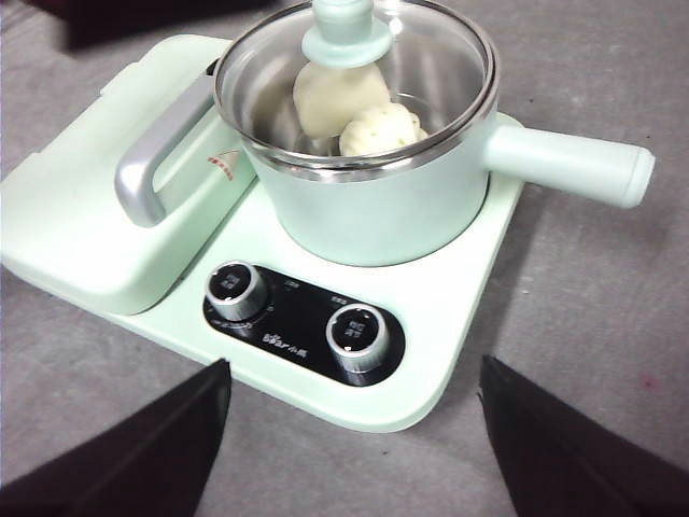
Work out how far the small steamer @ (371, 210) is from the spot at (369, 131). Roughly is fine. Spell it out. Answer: five centimetres
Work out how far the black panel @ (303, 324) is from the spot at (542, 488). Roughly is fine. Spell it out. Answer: twenty-one centimetres
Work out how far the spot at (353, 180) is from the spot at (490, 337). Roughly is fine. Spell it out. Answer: sixteen centimetres
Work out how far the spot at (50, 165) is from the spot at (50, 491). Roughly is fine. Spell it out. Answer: thirty-seven centimetres
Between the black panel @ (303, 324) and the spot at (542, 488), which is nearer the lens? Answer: the spot at (542, 488)
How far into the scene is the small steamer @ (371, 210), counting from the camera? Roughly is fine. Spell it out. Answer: twenty-seven centimetres
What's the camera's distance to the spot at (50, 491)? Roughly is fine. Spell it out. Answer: seven centimetres
